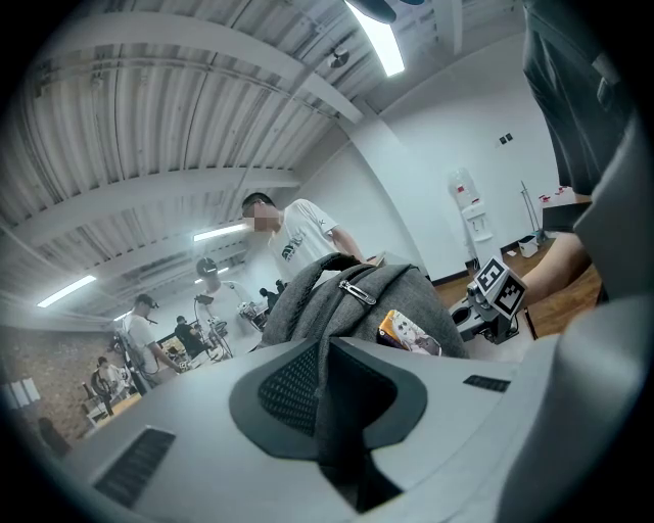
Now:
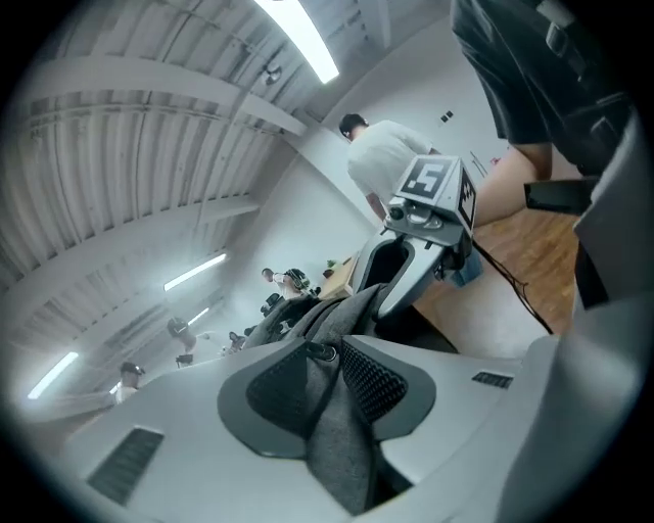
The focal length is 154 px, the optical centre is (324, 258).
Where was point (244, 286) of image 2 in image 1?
[266, 258]
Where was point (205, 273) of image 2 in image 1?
[234, 235]
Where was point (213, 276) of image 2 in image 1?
[240, 239]
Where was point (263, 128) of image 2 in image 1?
[320, 108]
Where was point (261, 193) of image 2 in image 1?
[304, 172]
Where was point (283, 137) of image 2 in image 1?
[338, 121]
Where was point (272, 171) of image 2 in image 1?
[320, 152]
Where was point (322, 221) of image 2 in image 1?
[358, 212]
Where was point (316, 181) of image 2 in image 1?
[361, 172]
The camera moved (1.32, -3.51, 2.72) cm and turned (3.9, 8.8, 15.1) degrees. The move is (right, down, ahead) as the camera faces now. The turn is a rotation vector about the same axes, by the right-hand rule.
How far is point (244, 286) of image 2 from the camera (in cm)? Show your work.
In image 1: (266, 258)
Lens distortion: small
Corrected for the turn = (266, 258) rotated by (-3.9, -8.8, -15.1) degrees = (241, 288)
Disparity in x = 241 - 244 = -3 px, too small to triangulate
Depth: about 398.3 cm
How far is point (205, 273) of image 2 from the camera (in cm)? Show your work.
In image 1: (234, 235)
Lens distortion: too large to triangulate
Depth: about 356.4 cm
